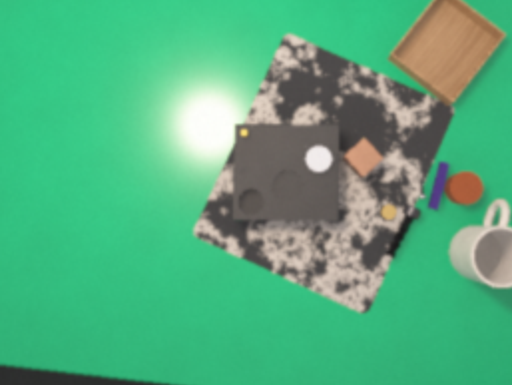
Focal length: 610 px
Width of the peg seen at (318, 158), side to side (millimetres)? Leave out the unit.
33
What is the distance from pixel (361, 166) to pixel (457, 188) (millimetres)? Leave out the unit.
134
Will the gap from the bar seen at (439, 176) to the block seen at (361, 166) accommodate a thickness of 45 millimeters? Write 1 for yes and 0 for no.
1
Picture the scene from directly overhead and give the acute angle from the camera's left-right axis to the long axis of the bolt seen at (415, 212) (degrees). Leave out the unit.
62
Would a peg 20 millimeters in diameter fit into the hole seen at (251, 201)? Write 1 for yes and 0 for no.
1
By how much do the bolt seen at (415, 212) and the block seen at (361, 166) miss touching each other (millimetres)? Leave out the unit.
67
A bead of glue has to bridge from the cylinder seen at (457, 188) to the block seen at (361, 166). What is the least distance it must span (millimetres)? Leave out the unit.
97
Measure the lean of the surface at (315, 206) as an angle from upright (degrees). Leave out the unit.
90
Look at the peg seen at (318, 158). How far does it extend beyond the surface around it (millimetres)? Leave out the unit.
8
